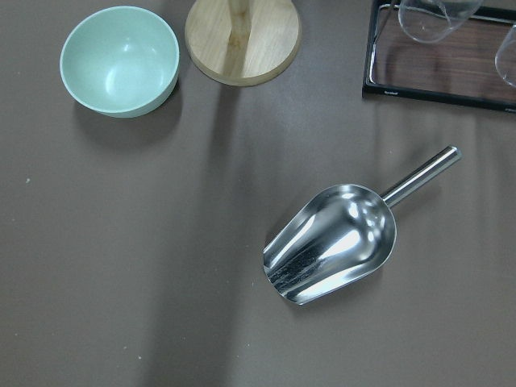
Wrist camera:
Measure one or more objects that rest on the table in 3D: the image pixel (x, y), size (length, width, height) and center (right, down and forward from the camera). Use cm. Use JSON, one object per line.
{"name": "metal scoop", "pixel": [346, 232], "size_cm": [22.9, 9.3, 5.6], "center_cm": [11.0, 2.9, 40.0]}
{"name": "mint green bowl", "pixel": [118, 61], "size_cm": [13.7, 12.9, 5.6], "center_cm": [-15.3, -14.8, 44.6]}

